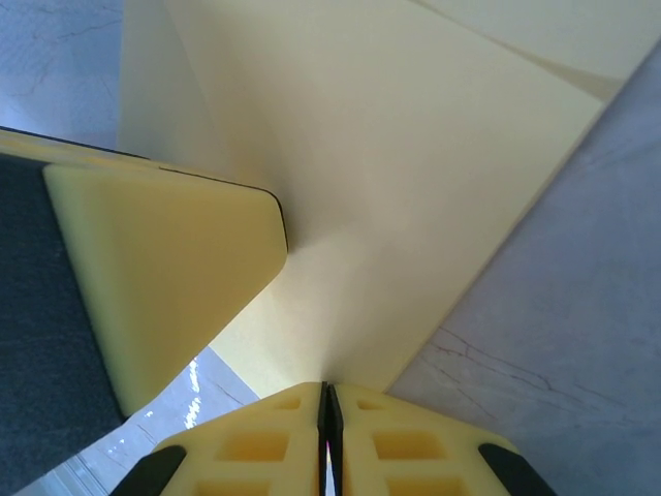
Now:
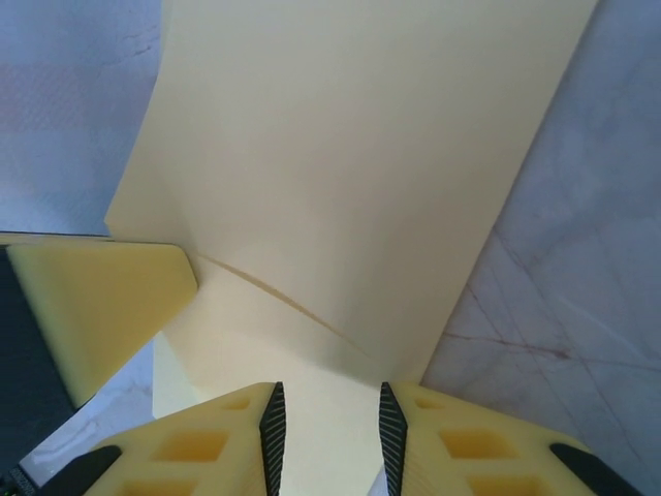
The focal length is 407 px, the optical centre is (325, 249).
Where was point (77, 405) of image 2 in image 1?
on the gripper
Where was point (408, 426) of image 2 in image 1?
on the gripper
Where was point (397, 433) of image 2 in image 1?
on the gripper
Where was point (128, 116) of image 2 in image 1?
out of view
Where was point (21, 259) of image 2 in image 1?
moved
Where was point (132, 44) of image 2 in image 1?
out of view
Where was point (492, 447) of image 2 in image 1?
on the gripper
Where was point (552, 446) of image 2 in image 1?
on the gripper
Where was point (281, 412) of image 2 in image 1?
on the gripper
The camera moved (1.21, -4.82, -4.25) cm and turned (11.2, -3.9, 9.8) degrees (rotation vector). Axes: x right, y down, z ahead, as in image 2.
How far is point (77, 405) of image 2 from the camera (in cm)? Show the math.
In image 1: it moves with the camera, so can't triangulate
Depth by eye: about 8.3 cm
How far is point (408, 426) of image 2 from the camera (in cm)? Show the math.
In image 1: it moves with the camera, so can't triangulate
Depth by eye: about 6.8 cm
